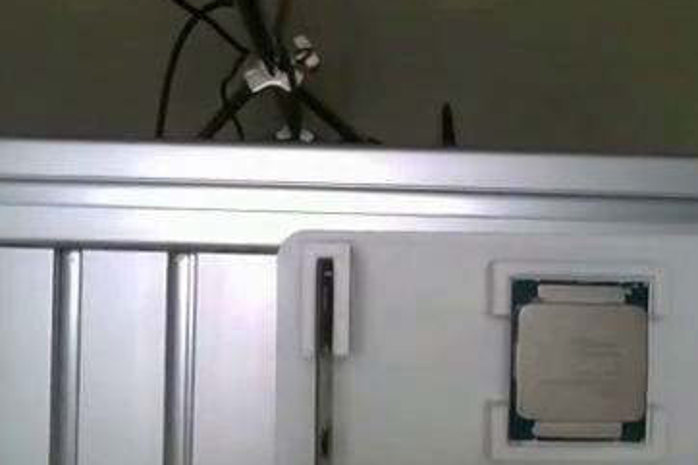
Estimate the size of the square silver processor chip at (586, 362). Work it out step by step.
Real size ~ 4.1 cm
Edges: (515, 361), (644, 364)
Size in pixels = sqrt((644 - 515)**2 + (364 - 361)**2) = 129 px
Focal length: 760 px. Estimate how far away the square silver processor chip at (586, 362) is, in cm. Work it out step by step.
Depth = focal length * real size / size in pixels = 760 * 4.1 / 129 = 24.2 cm
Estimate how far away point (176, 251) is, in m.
0.262
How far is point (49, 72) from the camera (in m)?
1.098
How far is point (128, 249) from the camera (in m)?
0.261
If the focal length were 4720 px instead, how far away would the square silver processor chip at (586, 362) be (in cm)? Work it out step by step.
Depth = focal length * real size / size in pixels = 4720 * 4.1 / 129 = 150.0 cm
